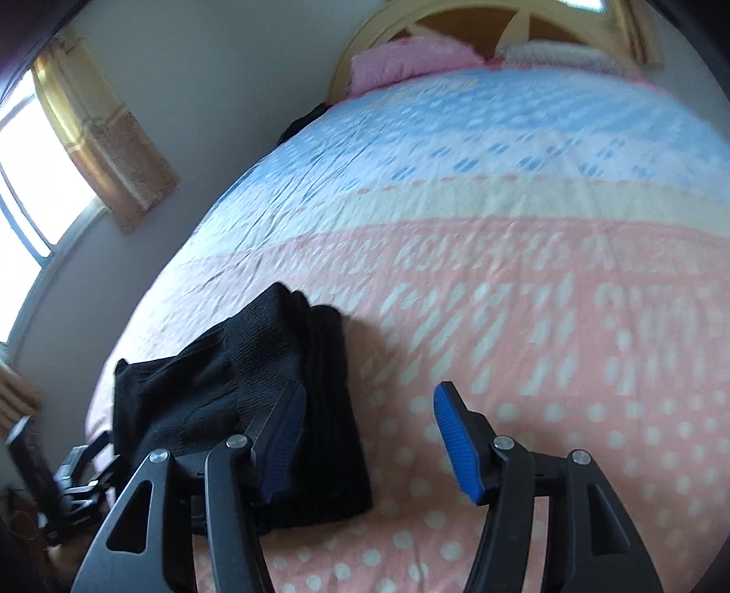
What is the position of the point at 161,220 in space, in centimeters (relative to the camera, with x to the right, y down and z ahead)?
(-102.4, -46.7, 106.1)

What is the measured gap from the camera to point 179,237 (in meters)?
1.164

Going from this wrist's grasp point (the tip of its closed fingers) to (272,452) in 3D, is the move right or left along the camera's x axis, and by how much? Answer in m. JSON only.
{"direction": "left", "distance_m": 0.029}

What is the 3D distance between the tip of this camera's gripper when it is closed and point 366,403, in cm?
2.9

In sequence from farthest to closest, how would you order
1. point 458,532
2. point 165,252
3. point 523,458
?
point 165,252
point 458,532
point 523,458

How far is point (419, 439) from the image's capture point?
13.0 cm

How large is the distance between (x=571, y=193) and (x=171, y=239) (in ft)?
4.989

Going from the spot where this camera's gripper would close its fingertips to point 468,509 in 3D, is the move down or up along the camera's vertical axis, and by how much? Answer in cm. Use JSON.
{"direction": "down", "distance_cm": 5.3}

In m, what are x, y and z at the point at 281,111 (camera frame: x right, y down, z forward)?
(-0.598, -1.413, 1.520)

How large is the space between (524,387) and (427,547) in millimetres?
92

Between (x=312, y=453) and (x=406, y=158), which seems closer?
(x=312, y=453)

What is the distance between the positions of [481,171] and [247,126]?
1828 mm

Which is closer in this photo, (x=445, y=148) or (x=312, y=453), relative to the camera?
(x=312, y=453)

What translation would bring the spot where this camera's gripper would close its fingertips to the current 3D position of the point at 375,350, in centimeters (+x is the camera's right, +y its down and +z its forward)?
(0.4, -1.4, 4.3)

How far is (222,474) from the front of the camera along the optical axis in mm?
57

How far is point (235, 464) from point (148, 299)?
563mm

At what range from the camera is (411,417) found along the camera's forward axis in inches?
5.47

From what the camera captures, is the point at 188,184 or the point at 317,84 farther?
the point at 317,84

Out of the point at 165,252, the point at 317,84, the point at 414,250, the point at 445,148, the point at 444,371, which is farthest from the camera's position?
the point at 317,84

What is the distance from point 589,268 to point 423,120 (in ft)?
1.407

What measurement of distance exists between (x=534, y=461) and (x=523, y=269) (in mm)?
136

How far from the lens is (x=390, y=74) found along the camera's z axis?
2.768 feet

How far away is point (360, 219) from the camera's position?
26.6 centimetres

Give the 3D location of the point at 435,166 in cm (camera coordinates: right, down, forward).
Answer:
(7.7, -16.8, 28.1)

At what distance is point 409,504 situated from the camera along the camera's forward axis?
11.1 centimetres

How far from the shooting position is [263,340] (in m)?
0.155

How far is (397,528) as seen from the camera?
0.105 meters
